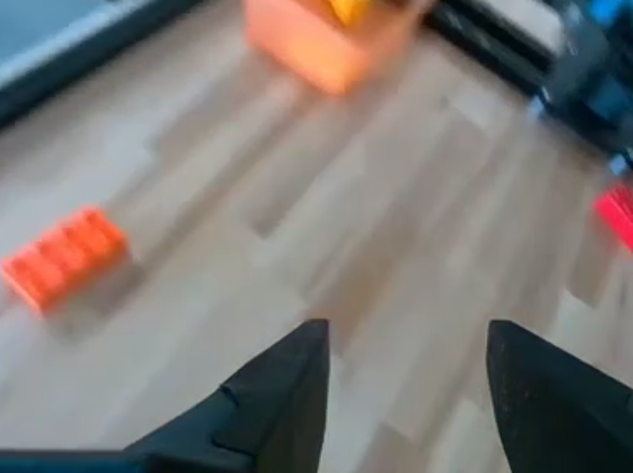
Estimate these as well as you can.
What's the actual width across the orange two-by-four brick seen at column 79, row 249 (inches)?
about 1.4 in

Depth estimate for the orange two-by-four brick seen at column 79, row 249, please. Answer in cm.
about 32.6 cm

